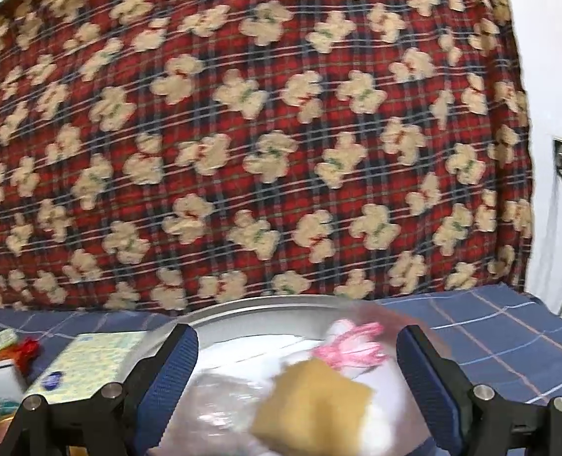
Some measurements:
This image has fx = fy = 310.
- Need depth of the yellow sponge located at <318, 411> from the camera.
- 6.5in.
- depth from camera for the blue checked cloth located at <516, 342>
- 11.0in.
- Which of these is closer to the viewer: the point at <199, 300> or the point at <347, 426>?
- The point at <347, 426>.
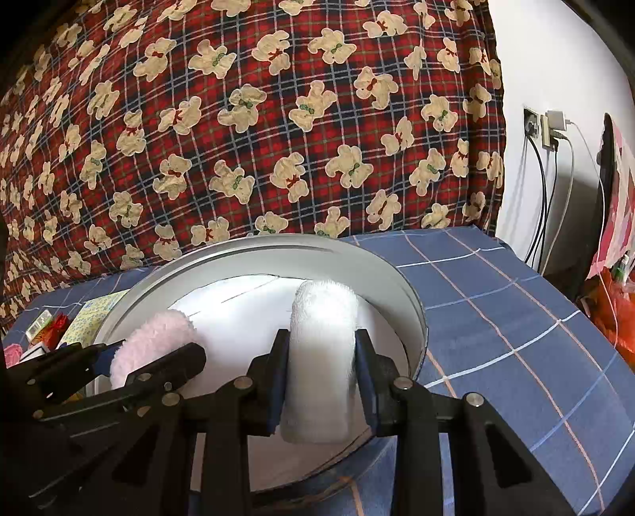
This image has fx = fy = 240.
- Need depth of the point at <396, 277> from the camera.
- 7.6in.
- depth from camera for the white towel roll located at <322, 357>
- 3.9in.
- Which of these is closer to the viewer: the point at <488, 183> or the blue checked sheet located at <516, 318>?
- The blue checked sheet located at <516, 318>.
